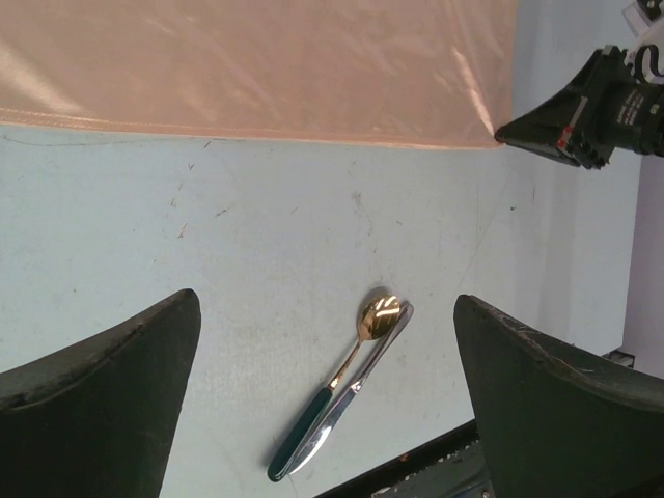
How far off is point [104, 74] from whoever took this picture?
26.2 centimeters
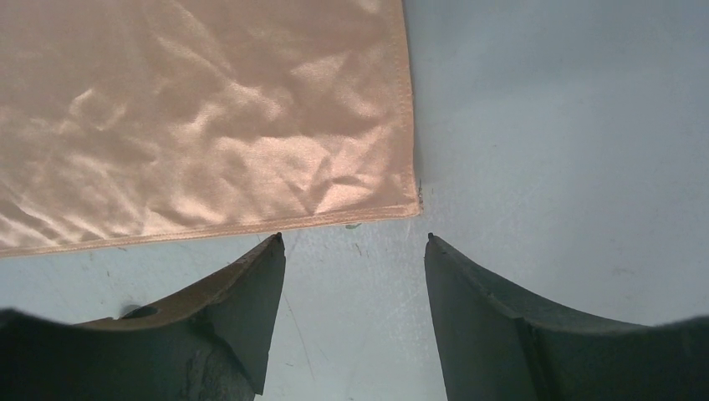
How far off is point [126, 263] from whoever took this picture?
28.0 centimeters
